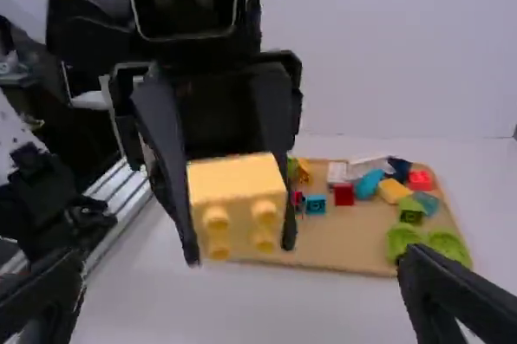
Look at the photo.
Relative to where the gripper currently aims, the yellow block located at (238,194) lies 0.2 cm to the left and 0.8 cm up.
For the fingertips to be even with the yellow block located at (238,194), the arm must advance 2.3 cm.
